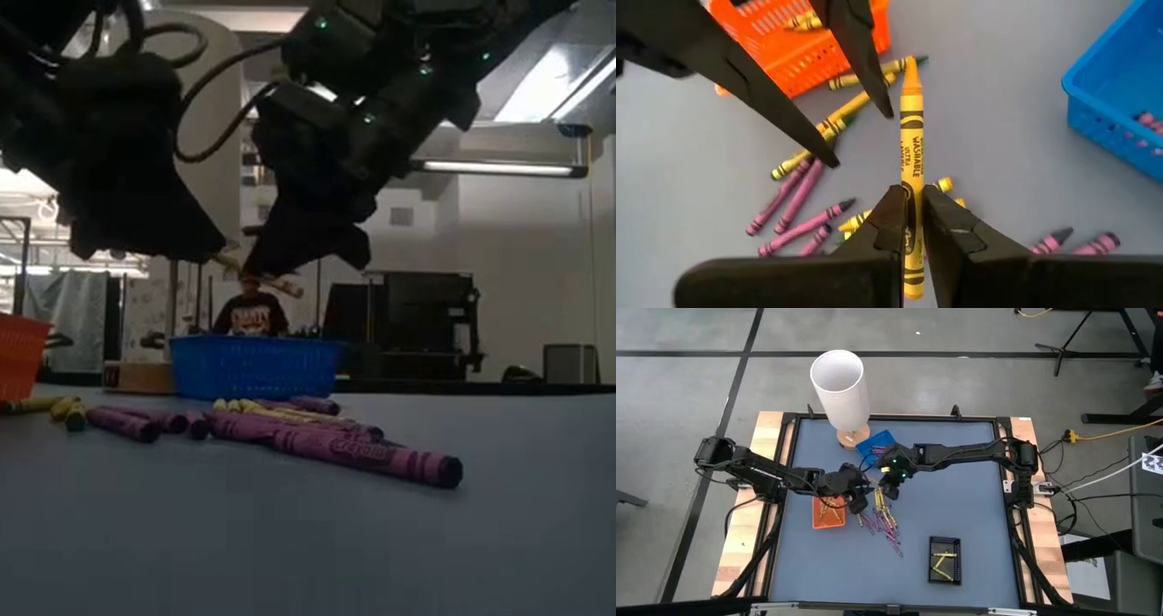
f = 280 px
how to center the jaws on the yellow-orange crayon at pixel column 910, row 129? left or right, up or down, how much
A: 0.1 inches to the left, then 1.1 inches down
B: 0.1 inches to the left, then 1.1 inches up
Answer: B: 0.1 inches to the left, then 1.1 inches up
